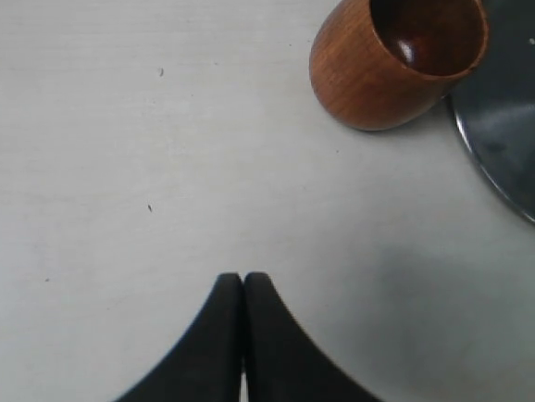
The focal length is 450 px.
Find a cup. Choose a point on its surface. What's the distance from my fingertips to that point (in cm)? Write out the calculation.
Where the fingertips would meet: at (243, 308), depth ~ 12.0 cm
Cup: at (385, 66), depth ~ 21.0 cm
Forward = object depth - fingertip depth = 21.0 - 12.0 = 9.0 cm
Right of the fingertips ~ 6.6 cm
Down from the fingertips ~ -8.7 cm
Straight-line distance = sqrt(forward**2 + right**2 + down**2) = sqrt(9.0**2 + 6.6**2 + (-8.7)**2) = 14.2 cm
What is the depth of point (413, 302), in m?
0.266
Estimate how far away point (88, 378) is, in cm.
21.8
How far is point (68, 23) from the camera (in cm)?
25.4
